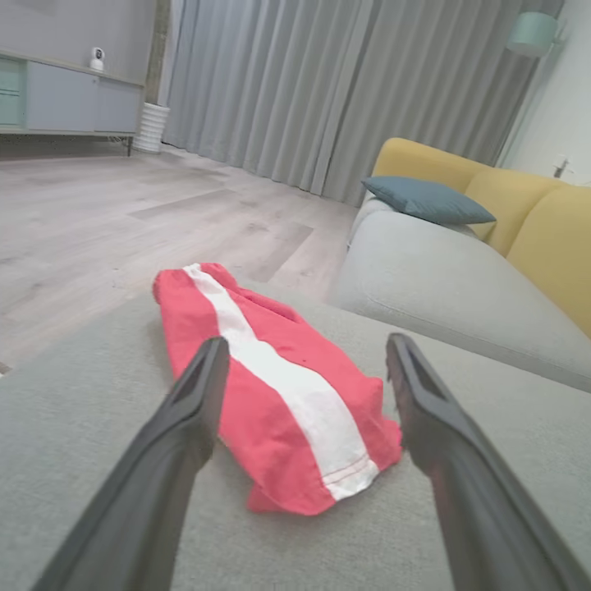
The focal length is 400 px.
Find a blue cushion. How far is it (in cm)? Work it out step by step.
Location: (426, 199)
Endpoints: (366, 180), (491, 221)
Apparent size = √((491 - 366)² + (221 - 180)²) = 132 px
Actual size ≈ 62.1 cm
Depth = focal length × actual size / apparent size = 400 × 62.1 / 132 = 188.2 cm
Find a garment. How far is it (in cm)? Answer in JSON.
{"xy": [309, 437], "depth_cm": 26.2}
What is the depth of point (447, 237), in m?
1.403
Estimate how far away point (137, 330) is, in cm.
38.4
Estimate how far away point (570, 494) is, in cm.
31.3
